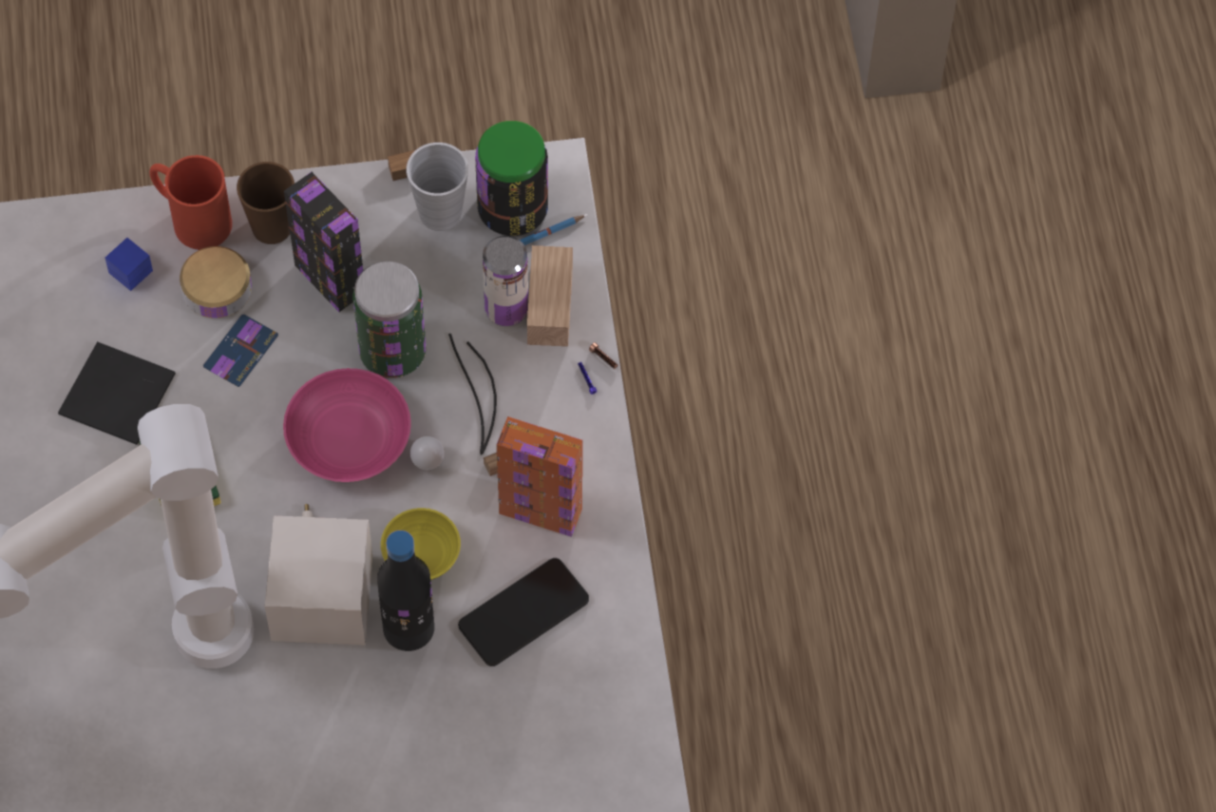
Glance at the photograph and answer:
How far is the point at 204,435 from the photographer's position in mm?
3437

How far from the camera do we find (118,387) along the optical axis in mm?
3996

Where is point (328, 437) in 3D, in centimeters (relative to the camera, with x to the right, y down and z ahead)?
(-33.2, 3.8, 397.0)

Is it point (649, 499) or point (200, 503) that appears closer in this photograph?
point (200, 503)

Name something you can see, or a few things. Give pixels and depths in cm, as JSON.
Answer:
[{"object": "bowl", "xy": [427, 538], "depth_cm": 391.1}]

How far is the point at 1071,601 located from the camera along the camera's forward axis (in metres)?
4.916

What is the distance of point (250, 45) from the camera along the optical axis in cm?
534.5

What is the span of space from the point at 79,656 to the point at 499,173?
29.62 inches

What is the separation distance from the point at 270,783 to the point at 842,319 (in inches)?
64.61

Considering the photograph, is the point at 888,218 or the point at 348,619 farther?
the point at 888,218

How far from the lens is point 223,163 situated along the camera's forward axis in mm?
5243

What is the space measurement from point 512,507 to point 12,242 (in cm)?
71.9

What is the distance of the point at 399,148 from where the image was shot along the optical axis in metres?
5.259

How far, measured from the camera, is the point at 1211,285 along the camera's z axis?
5163mm

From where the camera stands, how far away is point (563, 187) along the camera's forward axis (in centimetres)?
413.7

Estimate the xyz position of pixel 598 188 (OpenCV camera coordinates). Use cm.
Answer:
(-1.6, -33.9, 523.0)

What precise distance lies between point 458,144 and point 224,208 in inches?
49.34

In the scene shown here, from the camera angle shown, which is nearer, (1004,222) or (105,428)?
(105,428)
